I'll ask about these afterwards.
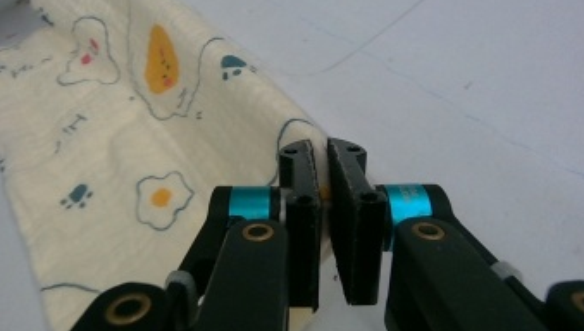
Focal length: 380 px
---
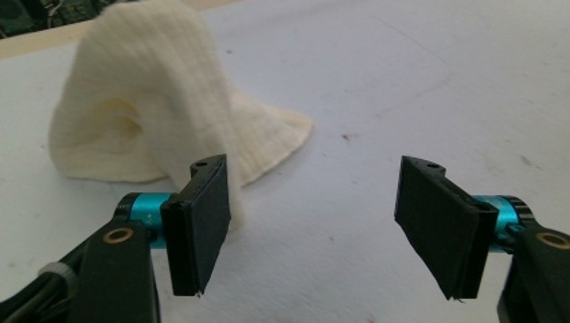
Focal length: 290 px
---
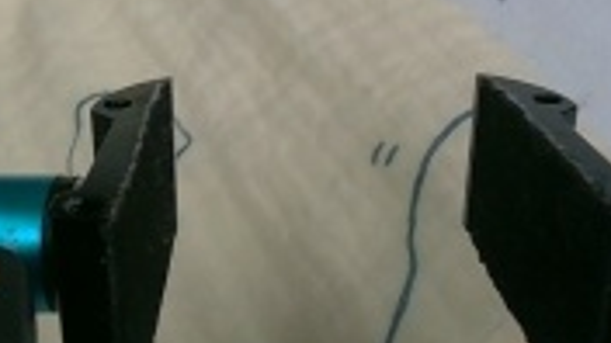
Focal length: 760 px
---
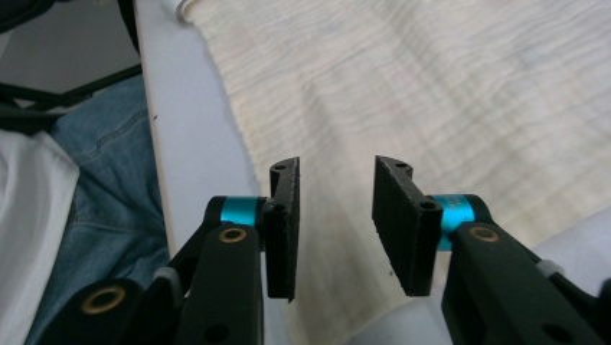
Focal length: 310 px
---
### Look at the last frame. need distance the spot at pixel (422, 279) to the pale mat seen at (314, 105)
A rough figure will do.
Approx. 5 inches.

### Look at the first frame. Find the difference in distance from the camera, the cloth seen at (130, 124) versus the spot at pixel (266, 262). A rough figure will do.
Approx. 5 inches.

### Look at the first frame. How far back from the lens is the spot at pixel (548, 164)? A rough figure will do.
Approx. 5 inches.

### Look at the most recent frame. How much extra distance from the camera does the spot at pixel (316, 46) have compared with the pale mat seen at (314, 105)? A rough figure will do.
Approx. 1 inch.

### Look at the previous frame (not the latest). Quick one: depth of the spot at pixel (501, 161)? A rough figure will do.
Approx. 4 inches.

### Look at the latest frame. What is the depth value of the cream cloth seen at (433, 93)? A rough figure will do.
Approx. 6 inches.

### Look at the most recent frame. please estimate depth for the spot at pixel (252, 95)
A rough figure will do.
Approx. 7 inches.

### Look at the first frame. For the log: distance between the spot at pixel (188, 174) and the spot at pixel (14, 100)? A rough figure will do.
Approx. 6 inches.

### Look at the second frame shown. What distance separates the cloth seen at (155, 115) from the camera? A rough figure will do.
Approx. 6 inches.

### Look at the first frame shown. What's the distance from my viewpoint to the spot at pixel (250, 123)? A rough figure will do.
Approx. 6 inches.

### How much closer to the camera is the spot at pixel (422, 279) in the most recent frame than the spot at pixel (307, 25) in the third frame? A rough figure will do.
3 inches.

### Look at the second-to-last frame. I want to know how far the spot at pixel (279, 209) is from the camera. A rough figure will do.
Approx. 6 inches.

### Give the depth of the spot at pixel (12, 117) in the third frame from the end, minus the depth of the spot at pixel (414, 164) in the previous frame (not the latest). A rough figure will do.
4 inches.

